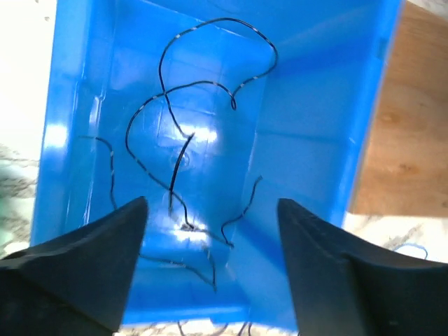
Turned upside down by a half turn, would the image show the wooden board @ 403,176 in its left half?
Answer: Yes
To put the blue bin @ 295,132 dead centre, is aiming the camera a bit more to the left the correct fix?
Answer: No
